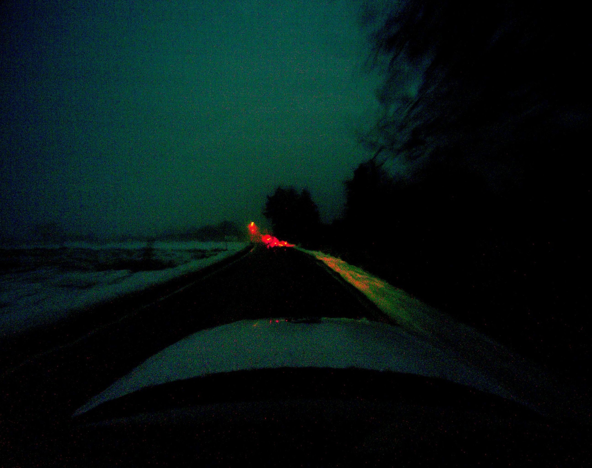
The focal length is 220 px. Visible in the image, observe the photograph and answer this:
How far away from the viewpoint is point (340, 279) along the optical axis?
24.2 ft

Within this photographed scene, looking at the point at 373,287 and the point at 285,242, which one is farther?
the point at 285,242

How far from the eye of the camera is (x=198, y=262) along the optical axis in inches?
510

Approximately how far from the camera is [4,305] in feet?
15.1

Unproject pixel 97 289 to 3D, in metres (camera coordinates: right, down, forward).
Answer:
(-5.77, 1.60, 6.32)

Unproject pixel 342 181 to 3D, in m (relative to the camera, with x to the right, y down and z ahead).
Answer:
(2.62, -3.14, 13.76)

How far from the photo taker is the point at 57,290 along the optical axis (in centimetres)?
604

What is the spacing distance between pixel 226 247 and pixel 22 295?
17.8m

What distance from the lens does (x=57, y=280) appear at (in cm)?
771

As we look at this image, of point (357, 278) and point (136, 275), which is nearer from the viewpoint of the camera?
point (357, 278)

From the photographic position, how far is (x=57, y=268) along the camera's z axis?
10.7 meters

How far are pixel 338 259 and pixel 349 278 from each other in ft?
17.7

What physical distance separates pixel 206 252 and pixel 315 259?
11.6m

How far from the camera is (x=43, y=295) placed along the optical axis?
5.38 meters

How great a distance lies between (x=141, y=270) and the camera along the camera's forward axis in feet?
29.9

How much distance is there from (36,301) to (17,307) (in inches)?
14.2

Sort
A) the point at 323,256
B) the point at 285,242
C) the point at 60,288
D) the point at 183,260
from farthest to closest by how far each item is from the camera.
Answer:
the point at 285,242 > the point at 323,256 > the point at 183,260 > the point at 60,288

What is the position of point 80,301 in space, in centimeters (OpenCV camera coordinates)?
(-491, 151, 496)

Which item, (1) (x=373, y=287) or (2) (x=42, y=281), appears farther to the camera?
(2) (x=42, y=281)

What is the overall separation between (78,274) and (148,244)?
247cm

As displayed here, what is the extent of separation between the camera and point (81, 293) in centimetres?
588

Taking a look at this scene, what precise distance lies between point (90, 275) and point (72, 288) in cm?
205

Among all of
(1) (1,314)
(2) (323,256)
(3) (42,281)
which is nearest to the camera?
(1) (1,314)
